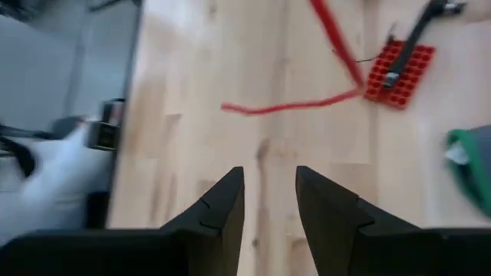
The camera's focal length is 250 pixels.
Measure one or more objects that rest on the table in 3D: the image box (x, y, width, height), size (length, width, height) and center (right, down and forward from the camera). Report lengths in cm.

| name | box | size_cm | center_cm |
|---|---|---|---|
| red perforated block | [364, 41, 72, 69] | [6.9, 4.6, 1.6] | [15.6, -6.5, 25.6] |

